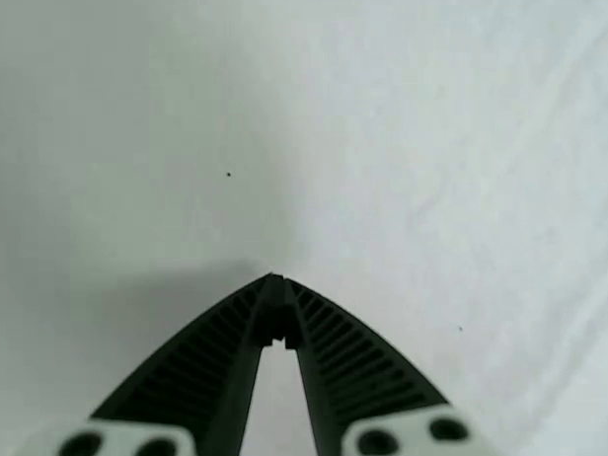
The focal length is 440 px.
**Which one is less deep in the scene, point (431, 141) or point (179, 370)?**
Point (179, 370)

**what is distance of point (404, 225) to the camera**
12.4 centimetres

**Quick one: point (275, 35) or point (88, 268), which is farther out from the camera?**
Point (88, 268)

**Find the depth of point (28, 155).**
13.2 centimetres

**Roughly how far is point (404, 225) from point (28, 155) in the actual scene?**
11.1 centimetres

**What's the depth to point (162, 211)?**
13.1 centimetres

